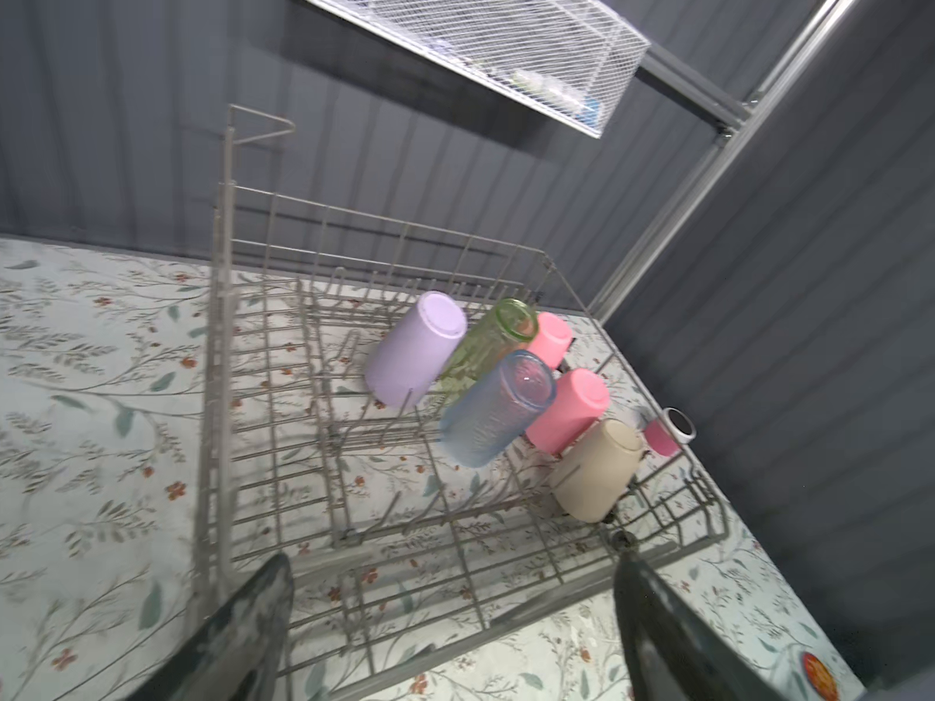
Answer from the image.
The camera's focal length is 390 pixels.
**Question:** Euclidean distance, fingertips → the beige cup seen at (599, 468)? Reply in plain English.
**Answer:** The beige cup seen at (599, 468) is 0.393 m away.

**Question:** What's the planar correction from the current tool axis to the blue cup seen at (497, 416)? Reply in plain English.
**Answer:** The in-plane displacement from the gripper axis to the blue cup seen at (497, 416) amounts to 0.051 m right and 0.153 m down.

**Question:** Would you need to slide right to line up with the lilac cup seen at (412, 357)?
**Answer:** No.

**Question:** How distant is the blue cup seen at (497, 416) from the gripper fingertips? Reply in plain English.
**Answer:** 0.319 m.

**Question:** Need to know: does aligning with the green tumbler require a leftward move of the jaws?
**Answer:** No.

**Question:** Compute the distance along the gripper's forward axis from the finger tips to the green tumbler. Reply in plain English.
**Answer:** About 0.360 m along the axis.

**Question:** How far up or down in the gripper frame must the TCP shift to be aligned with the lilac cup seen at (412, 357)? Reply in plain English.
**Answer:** For the arm to point straight at the lilac cup seen at (412, 357), its up/down shift in the tool frame is 0.111 m down.

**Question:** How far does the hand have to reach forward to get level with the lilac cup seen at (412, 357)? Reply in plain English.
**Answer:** 0.319 m more.

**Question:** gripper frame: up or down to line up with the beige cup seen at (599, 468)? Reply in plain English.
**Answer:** In the end effector's frame, the vertical direction toward the beige cup seen at (599, 468) is down.

